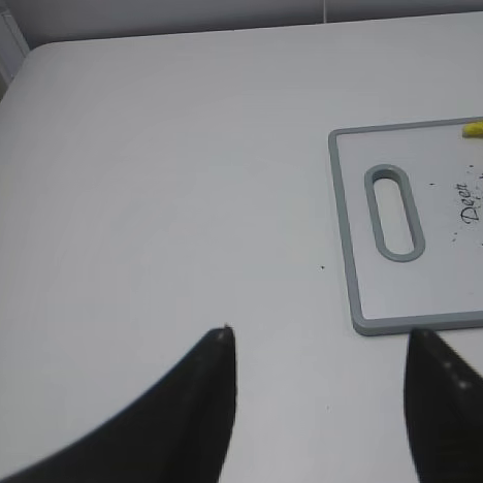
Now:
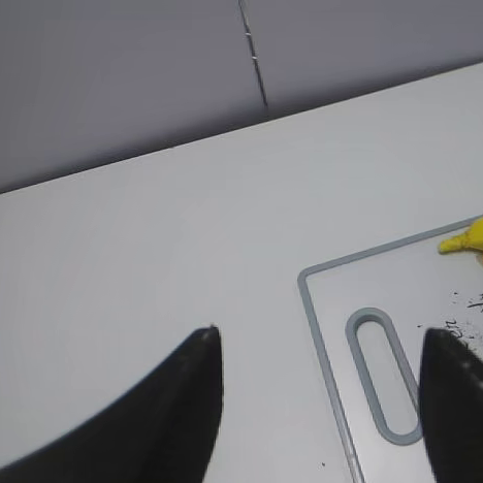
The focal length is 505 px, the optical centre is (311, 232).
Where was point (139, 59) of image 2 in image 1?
out of view
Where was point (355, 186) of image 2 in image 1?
[396, 80]
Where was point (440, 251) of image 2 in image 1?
[464, 134]
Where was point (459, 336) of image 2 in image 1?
[466, 197]
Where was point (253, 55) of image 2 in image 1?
out of view
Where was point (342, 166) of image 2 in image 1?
[387, 64]
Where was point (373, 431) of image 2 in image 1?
[372, 250]
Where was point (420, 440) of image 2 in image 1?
[413, 261]
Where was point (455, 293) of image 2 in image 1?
[471, 166]
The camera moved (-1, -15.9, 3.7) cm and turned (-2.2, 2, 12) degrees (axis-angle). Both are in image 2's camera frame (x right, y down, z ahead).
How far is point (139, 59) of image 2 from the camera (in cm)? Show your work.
In image 1: out of view, so can't triangulate
Depth ≈ 54.1 cm
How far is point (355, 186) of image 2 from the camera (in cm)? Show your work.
In image 1: (396, 80)
Lens distortion: small
Corrected for the turn = (396, 80) rotated by (2.2, -2, -12) degrees = (343, 47)
Disparity in y = 47 - 186 = -139 px
Pixels from centre = 47 - 232 = -185 px
Depth = (focal length × move down - pixels from centre × move ahead) / disparity = (505 × (-15.9) - (-185) × 3.7) / (-139) = (-8029.5 - (-684.5)) / (-139) = -7345 / (-139) = 52.8 cm
